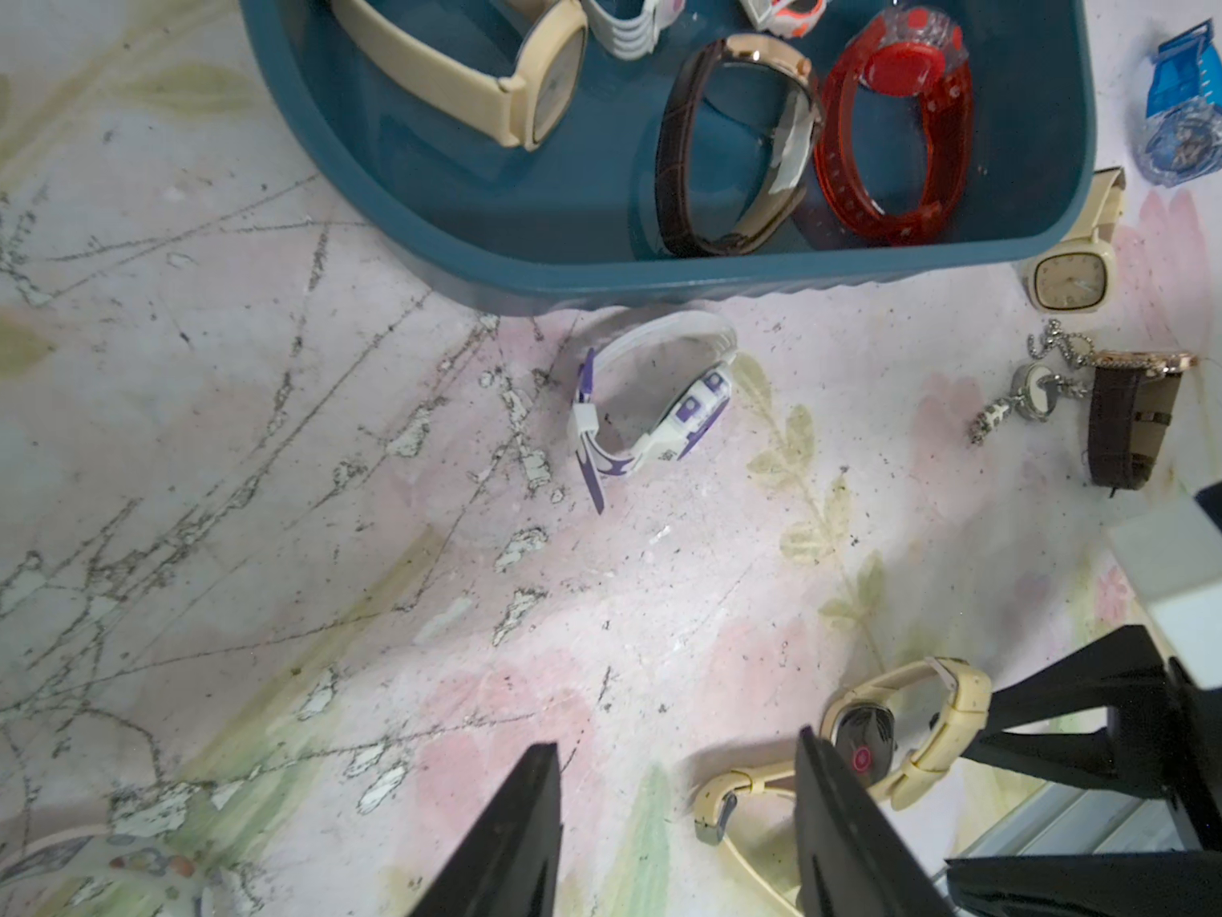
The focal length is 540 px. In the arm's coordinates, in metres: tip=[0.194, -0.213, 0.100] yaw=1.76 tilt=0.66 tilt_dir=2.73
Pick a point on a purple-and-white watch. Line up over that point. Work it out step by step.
Purple-and-white watch: pixel (693, 412)
Where the gripper would land: (569, 650)
Offset right in the picture ≈ 0.030 m
Offset up in the picture ≈ 0.070 m
Picture right, in the arm's axes = (cos(yaw), sin(yaw)) = (cos(1.76), sin(1.76)) = (-0.188, 0.982)
Picture up, in the arm's axes = (-sin(yaw), cos(yaw)) = (-0.982, -0.188)
Move = offset right × picture right + offset up × picture up = 0.030 × (-0.188, 0.982) + 0.070 × (-0.982, -0.188) = (-0.074, 0.016) m
Target = tip + move = (0.194, -0.213) + (-0.074, 0.016) = (0.120, -0.197) m
Length of the move = √((-0.074)² + 0.016²) = 0.076 m
Lined up to begin with (within 0.02 m)? 0.076 ≥ 0.02, so no
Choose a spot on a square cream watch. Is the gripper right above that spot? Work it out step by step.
Square cream watch: pixel (1072, 275)
Where the gripper would land: (569, 650)
Offset right in the picture ≈ 0.232 m
Offset up in the picture ≈ 0.144 m
Picture right, in the arm's axes = (cos(yaw), sin(yaw)) = (cos(1.76), sin(1.76)) = (-0.188, 0.982)
Picture up, in the arm's axes = (-sin(yaw), cos(yaw)) = (-0.982, -0.188)
Move = offset right × picture right + offset up × picture up = 0.232 × (-0.188, 0.982) + 0.144 × (-0.982, -0.188) = (-0.185, 0.201) m
Target = tip + move = (0.194, -0.213) + (-0.185, 0.201) = (0.009, -0.012) m
Length of the move = √((-0.185)² + 0.201²) = 0.273 m
Lined up (within 0.02 m)? 0.273 ≥ 0.02, so no
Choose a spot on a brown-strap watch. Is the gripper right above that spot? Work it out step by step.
Brown-strap watch: pixel (746, 48)
Where the gripper would land: (569, 650)
Offset right in the picture ≈ 0.043 m
Offset up in the picture ≈ 0.173 m
Picture right, in the arm's axes = (cos(yaw), sin(yaw)) = (cos(1.76), sin(1.76)) = (-0.188, 0.982)
Picture up, in the arm's axes = (-sin(yaw), cos(yaw)) = (-0.982, -0.188)
Move = offset right × picture right + offset up × picture up = 0.043 × (-0.188, 0.982) + 0.173 × (-0.982, -0.188) = (-0.178, 0.010) m
Target = tip + move = (0.194, -0.213) + (-0.178, 0.010) = (0.016, -0.203) m
Length of the move = √((-0.178)² + 0.010²) = 0.178 m
Lined up (within 0.02 m)? 0.178 ≥ 0.02, so no
